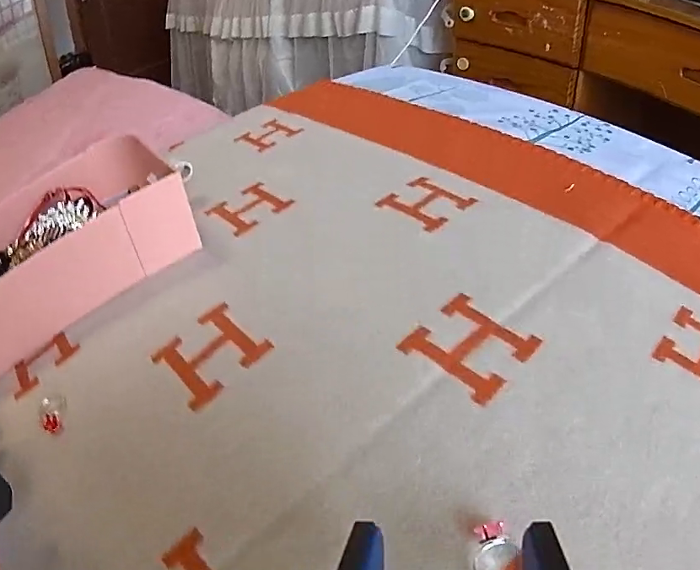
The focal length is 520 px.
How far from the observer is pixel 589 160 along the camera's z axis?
1.087 ft

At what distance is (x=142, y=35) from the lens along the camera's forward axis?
2.792m

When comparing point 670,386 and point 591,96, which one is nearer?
point 670,386

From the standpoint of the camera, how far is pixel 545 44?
0.913 m

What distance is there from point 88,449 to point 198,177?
0.737 feet

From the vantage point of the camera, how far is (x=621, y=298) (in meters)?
0.217

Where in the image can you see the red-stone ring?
(51, 414)

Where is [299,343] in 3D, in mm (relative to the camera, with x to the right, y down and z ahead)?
(-21, 24, 217)

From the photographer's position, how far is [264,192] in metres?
0.327

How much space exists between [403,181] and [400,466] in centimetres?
19.7

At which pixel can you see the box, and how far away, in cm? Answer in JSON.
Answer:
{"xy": [61, 294], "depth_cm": 24.5}

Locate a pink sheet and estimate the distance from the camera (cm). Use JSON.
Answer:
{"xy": [53, 116], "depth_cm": 117.8}

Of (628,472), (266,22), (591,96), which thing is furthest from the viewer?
(266,22)

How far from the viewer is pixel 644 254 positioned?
0.791 ft

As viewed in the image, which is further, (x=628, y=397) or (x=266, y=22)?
(x=266, y=22)

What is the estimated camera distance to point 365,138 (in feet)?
1.232

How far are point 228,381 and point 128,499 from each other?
0.207 feet

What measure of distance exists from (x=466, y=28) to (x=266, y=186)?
3.043ft

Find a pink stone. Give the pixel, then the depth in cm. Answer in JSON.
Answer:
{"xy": [497, 557], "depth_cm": 13.5}

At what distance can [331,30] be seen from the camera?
125.9cm

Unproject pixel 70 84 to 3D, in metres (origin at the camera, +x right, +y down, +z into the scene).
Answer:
(-0.961, -0.721, 1.479)
